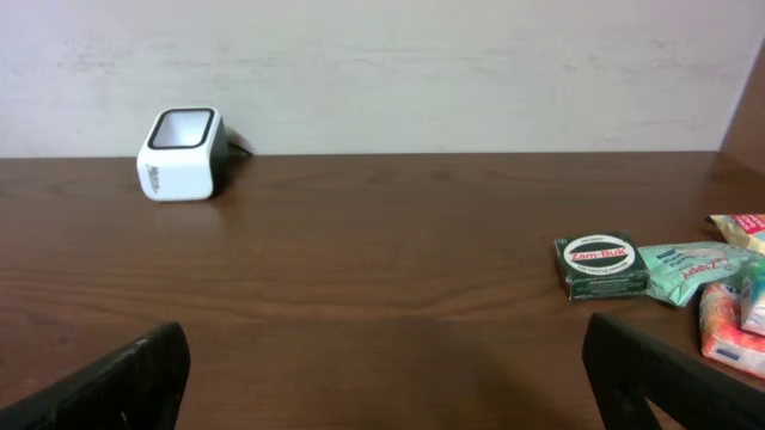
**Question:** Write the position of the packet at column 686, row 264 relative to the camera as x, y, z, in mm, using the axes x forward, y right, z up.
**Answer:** 338, 271, -45

